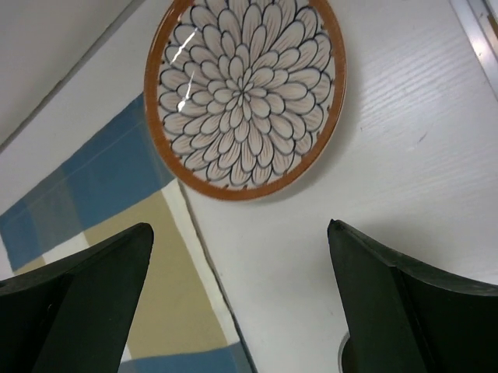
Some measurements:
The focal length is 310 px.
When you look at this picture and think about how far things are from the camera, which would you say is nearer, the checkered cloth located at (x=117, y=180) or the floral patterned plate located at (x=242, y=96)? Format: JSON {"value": "floral patterned plate"}
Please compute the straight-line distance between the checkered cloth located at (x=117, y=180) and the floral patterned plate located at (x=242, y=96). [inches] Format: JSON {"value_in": 8.2}
